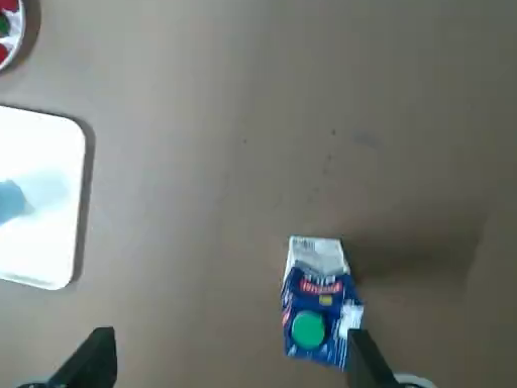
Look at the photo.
Prompt: Going 9 centimetres along the direction the fingers point: short of the toppled milk carton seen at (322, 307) still? True or false?
Response: true

Prompt: Could you tell me how far to the left or right the toppled milk carton is from the fingers?
Response: right by 7 centimetres

